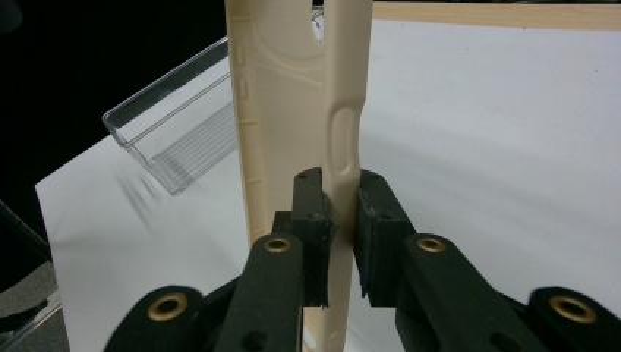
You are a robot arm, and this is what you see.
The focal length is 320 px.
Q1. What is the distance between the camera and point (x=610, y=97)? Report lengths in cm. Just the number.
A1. 23.6

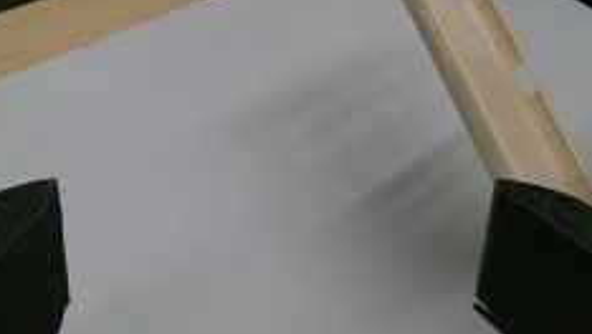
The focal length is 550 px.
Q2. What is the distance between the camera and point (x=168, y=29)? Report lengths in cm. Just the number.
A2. 41.0

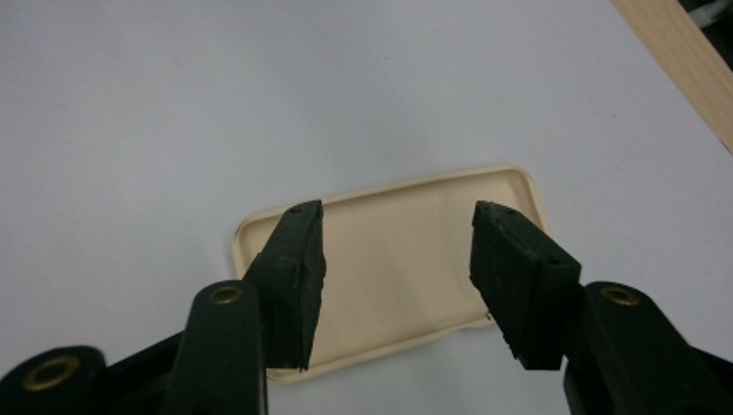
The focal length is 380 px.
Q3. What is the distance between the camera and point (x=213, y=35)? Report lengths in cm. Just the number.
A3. 21.3

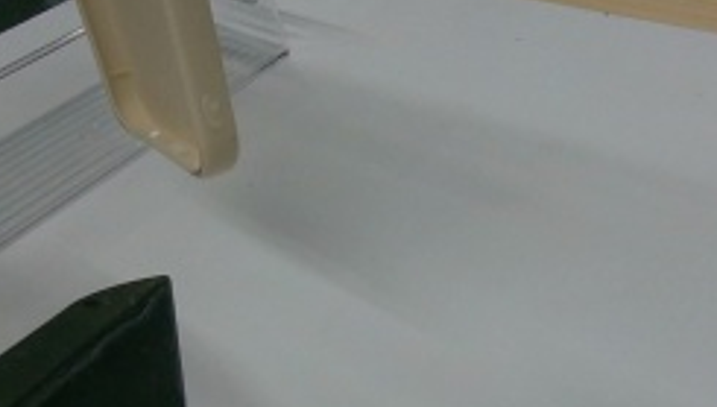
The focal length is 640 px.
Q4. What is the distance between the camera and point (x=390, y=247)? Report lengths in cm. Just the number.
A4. 27.8

